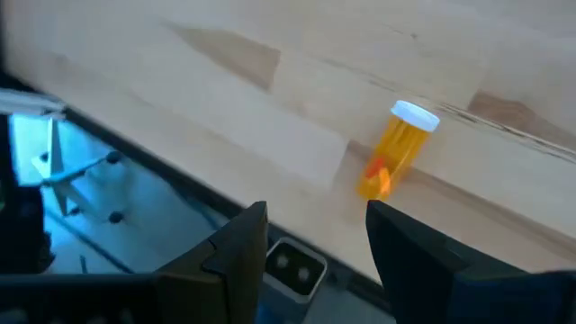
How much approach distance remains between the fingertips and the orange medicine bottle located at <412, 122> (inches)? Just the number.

2.9

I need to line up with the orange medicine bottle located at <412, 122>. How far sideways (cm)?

6.0 to the right

